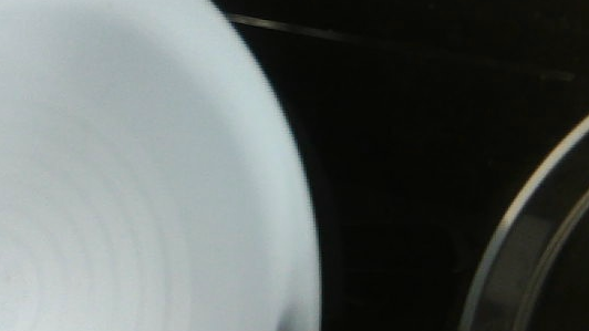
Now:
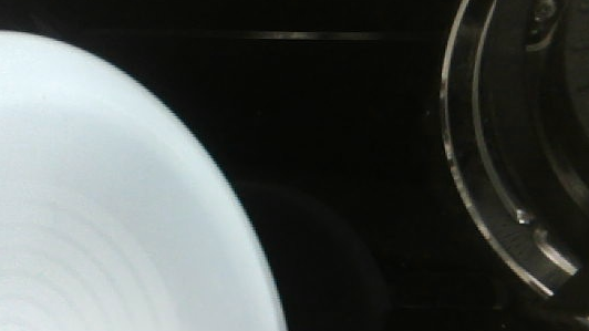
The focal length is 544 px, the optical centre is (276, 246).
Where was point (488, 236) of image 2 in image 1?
out of view
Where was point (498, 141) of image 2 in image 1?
out of view
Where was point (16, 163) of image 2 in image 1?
out of view
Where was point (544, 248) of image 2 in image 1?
out of view
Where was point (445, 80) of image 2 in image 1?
out of view
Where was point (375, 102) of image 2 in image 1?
out of view
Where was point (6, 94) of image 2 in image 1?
out of view
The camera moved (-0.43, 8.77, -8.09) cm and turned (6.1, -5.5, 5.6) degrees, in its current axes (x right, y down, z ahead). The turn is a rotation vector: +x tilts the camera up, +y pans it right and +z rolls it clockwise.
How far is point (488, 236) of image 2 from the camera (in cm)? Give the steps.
Match in image 1: out of view, so can't triangulate
Depth ≈ 19.0 cm
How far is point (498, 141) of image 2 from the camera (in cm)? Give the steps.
Match in image 1: out of view, so can't triangulate
Depth ≈ 18.4 cm
